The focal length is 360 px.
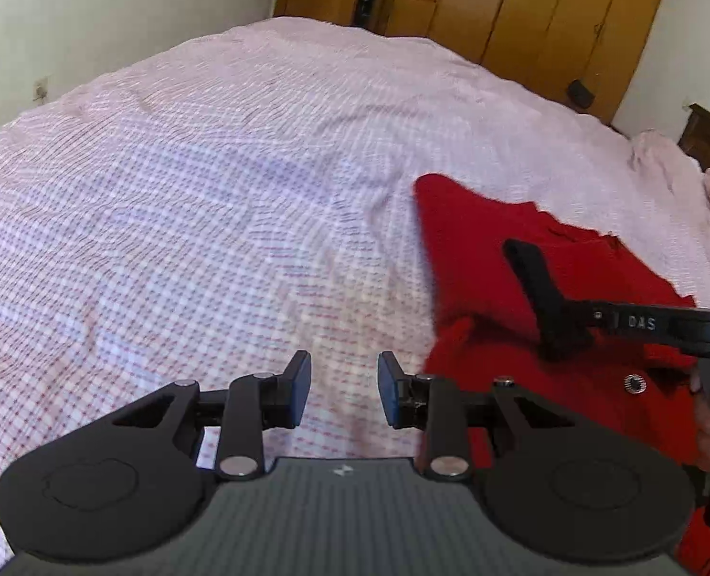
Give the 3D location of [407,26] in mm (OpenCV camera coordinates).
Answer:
(395, -1881, 2051)

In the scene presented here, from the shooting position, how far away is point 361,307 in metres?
0.229

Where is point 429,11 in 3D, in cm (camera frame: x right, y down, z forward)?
(53.8, -193.7, 191.6)

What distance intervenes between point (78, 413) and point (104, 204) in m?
0.171

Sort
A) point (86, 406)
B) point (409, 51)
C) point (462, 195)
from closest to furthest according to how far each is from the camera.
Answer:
1. point (86, 406)
2. point (462, 195)
3. point (409, 51)

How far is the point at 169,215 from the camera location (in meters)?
0.239

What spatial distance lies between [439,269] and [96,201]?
0.279 meters

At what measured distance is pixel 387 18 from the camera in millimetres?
2099

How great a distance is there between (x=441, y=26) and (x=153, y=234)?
2567mm

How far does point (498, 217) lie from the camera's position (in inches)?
13.07

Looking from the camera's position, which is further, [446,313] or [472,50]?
[472,50]

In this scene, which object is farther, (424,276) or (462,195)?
(462,195)

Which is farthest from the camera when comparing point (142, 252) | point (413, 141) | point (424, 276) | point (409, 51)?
point (409, 51)

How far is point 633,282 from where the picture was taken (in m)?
0.333

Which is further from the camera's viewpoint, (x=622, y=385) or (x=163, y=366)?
(x=622, y=385)

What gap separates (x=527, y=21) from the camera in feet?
5.660

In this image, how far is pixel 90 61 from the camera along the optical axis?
99.4 centimetres

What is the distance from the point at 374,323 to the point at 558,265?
0.201m

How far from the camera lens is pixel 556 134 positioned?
27.22 inches

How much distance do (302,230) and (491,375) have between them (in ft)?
0.546

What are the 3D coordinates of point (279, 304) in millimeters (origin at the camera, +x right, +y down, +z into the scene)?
(-46, 10, 217)

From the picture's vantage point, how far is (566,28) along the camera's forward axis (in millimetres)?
1679

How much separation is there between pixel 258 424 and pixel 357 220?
0.219 metres
